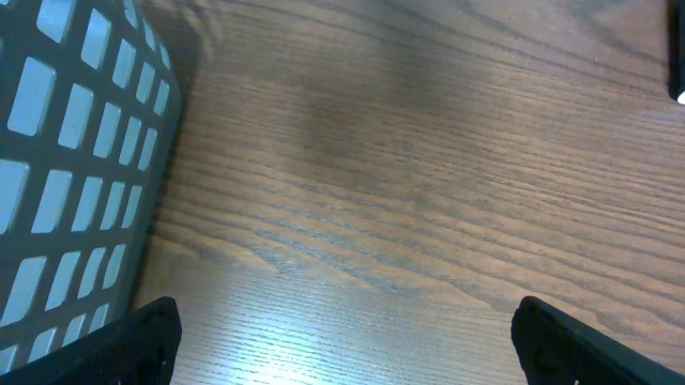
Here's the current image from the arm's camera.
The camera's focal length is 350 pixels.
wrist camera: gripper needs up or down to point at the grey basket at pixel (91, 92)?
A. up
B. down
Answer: A
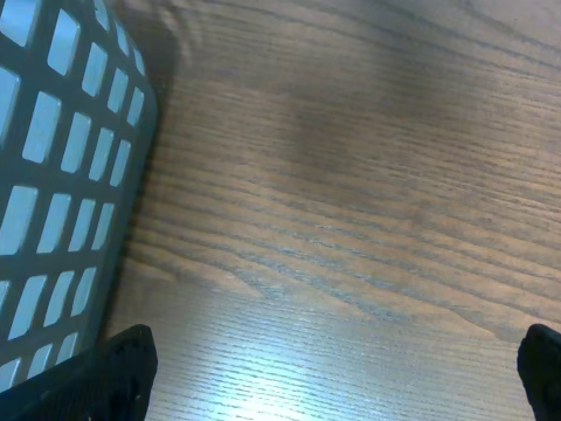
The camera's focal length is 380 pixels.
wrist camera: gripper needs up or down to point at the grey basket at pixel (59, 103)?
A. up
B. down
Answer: A
